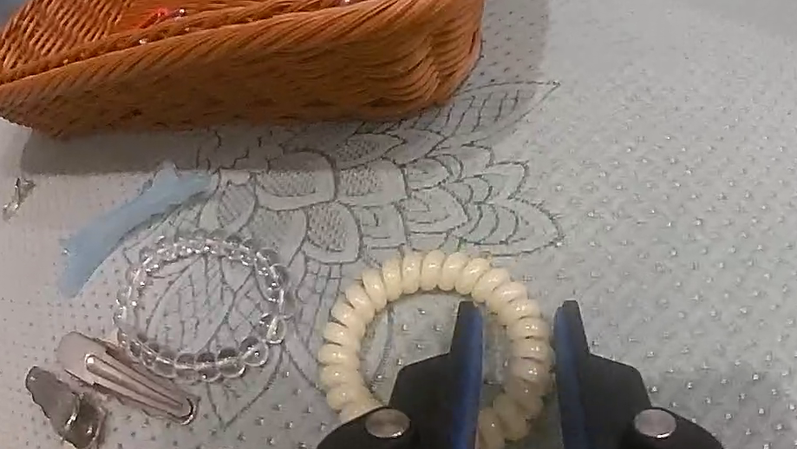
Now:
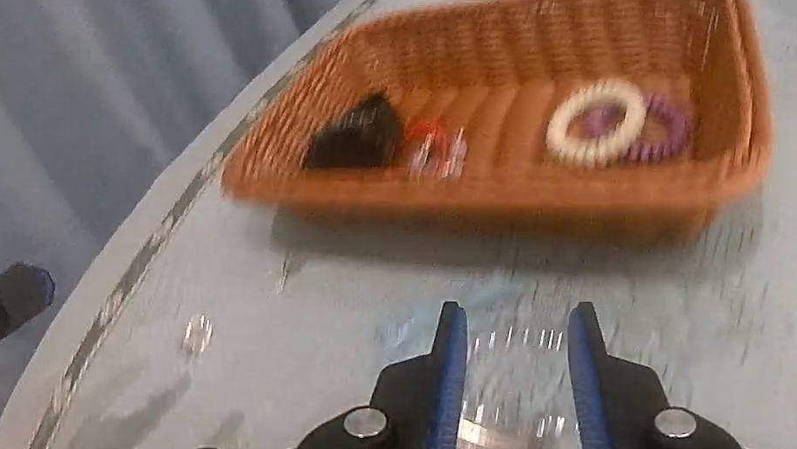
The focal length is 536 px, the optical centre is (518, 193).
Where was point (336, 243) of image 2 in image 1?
[65, 155]
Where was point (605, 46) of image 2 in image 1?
out of view
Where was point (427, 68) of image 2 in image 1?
out of view
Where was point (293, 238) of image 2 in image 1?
[39, 161]
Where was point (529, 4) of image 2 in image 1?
out of view
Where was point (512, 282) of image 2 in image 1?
[204, 178]
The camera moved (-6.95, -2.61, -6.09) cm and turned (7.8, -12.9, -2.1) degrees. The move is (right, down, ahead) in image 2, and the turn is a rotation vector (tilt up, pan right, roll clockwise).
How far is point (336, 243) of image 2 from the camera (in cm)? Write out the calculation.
Match in image 1: (65, 155)
Lens distortion: too large to triangulate
Depth ≈ 30.4 cm
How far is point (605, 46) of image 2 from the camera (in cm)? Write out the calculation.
Match in image 1: out of view, so can't triangulate
Depth ≈ 33.5 cm
